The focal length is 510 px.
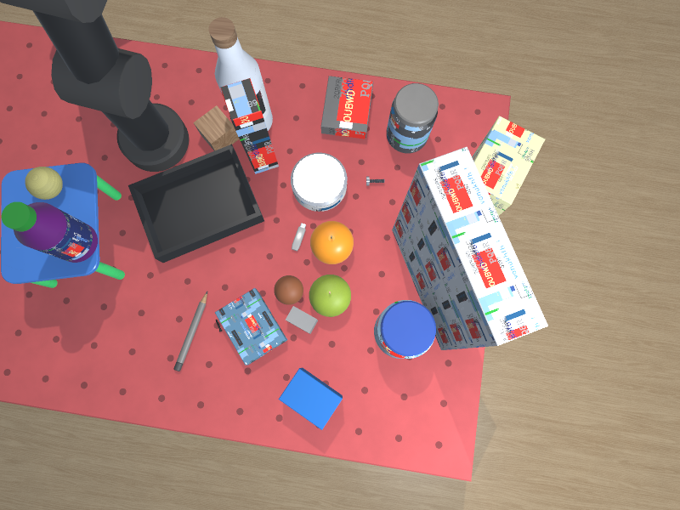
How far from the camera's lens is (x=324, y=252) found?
0.725 metres

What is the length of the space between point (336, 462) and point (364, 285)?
93.9 centimetres

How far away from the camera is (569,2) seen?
1821 millimetres

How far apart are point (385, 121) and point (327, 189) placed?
0.159 m

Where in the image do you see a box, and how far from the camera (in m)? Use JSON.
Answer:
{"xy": [251, 326], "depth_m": 0.728}

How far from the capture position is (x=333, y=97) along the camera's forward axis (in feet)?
2.624

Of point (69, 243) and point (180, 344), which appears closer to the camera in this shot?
point (69, 243)

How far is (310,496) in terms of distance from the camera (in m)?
1.496

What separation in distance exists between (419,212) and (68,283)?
53.8 centimetres

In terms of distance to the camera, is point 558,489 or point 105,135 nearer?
point 105,135

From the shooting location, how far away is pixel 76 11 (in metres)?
0.486

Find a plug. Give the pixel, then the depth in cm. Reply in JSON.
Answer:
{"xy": [298, 237], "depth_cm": 77.4}

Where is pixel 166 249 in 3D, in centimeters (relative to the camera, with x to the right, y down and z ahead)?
(-26.3, -0.8, 77.6)

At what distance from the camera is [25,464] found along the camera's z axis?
1.512 m

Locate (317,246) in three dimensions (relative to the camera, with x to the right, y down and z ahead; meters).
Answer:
(-0.032, -0.011, 0.728)

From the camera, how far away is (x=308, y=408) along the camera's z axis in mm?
671

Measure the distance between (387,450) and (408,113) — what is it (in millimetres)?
472

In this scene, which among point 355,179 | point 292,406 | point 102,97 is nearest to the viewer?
point 102,97

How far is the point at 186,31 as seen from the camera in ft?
5.893
